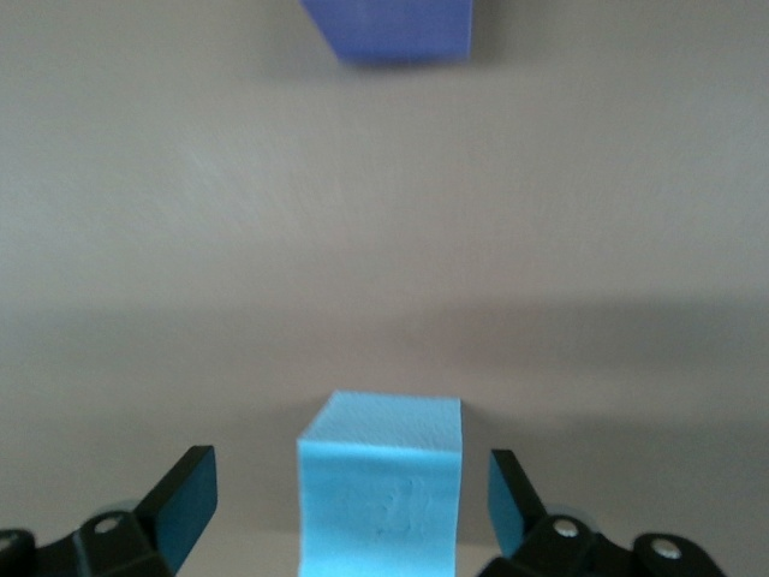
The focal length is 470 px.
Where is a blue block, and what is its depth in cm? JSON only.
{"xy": [379, 481], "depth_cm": 16.6}
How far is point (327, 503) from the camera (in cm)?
16.9
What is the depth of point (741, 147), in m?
0.194
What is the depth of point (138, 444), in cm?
24.6
